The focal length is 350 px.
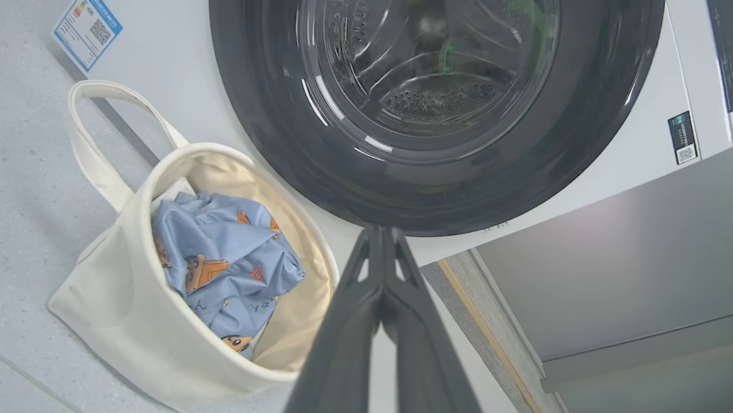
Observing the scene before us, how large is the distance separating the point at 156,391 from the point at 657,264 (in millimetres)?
1703

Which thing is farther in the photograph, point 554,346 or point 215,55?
point 554,346

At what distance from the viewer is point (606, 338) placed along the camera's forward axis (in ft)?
5.165

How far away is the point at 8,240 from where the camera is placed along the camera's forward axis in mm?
415

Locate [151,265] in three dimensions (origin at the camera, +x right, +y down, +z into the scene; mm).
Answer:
(-194, 53, 327)

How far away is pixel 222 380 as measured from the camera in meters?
0.399

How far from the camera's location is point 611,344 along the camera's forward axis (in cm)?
159.0

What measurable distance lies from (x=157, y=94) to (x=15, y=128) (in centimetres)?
17.6

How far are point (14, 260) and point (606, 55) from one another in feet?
2.281

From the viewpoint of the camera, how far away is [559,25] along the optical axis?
13.95 inches

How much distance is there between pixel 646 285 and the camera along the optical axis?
138.9cm

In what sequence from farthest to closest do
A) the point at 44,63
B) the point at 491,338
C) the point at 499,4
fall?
the point at 491,338 → the point at 44,63 → the point at 499,4

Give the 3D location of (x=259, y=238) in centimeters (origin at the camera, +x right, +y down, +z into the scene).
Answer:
(-11.7, 3.5, 39.4)

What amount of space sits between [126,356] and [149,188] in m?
0.209

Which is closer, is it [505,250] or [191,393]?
[191,393]

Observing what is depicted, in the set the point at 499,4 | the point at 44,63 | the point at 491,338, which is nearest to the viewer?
the point at 499,4

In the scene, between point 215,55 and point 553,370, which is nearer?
point 215,55

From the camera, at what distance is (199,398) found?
16.99 inches

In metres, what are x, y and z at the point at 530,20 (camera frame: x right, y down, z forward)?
(0.183, -0.209, 0.367)

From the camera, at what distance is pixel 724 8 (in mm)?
314

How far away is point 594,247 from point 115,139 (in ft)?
5.181

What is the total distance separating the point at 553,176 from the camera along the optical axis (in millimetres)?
405

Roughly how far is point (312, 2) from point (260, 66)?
10.0 cm
